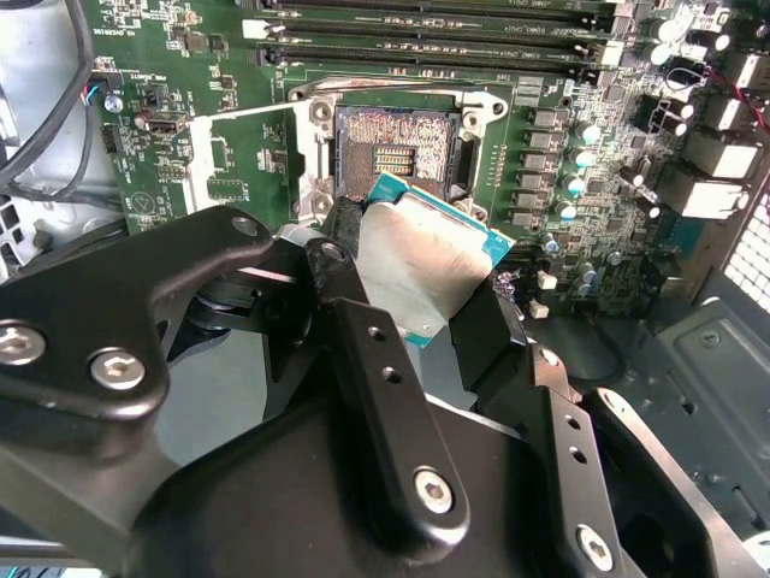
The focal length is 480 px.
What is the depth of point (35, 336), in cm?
6.2
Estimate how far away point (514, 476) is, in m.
0.080
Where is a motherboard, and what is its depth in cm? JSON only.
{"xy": [566, 121], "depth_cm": 22.8}
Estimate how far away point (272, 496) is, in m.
0.060
